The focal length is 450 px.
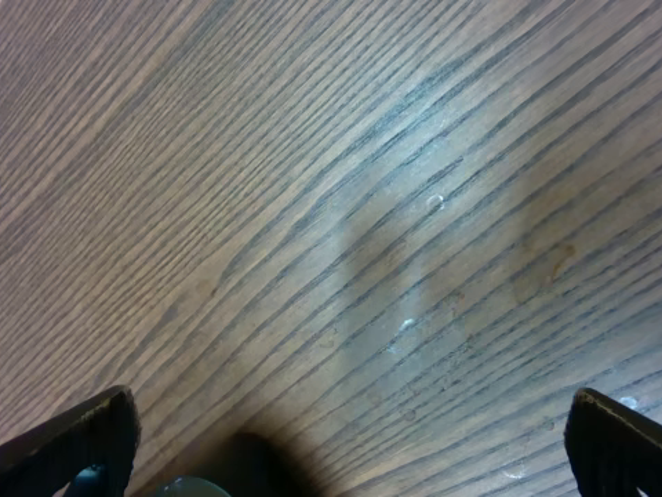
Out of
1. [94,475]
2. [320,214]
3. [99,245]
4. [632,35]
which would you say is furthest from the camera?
[99,245]

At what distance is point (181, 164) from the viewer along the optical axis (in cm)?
20.9

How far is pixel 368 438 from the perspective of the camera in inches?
8.03

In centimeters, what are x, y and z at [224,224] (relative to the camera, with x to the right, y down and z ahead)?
(-4.9, -1.1, 20.8)

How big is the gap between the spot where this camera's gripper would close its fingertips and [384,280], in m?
0.098

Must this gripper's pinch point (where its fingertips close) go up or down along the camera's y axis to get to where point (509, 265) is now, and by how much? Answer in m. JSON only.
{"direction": "up", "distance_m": 0.028}

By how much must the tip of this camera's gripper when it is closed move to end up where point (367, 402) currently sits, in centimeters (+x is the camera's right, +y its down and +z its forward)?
(1.3, 3.5, 10.6)

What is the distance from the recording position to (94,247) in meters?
0.234

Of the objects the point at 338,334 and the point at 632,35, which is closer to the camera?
the point at 632,35

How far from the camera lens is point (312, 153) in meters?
0.189

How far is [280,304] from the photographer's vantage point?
0.676ft

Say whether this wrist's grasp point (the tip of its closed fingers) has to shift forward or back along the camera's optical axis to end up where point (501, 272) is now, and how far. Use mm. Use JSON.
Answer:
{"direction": "forward", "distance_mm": 78}

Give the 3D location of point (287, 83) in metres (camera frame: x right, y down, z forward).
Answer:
(-0.018, -0.069, 0.187)

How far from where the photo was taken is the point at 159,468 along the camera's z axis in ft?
0.814

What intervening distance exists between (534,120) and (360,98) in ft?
0.218

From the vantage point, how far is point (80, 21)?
0.213m

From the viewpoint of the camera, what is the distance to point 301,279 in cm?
20.1

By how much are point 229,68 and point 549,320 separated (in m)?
0.168

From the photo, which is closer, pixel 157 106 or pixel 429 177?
pixel 429 177

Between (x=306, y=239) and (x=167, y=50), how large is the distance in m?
0.105

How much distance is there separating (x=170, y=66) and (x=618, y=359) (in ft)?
0.730

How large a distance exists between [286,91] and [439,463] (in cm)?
17.4

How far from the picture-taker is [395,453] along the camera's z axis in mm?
201

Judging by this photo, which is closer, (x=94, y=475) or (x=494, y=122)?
(x=94, y=475)

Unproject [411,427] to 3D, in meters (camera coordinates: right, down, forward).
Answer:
(0.036, 0.079, 0.196)

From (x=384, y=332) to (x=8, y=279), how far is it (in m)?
0.215

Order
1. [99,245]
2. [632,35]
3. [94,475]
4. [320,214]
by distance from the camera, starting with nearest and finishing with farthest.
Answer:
[94,475] → [632,35] → [320,214] → [99,245]
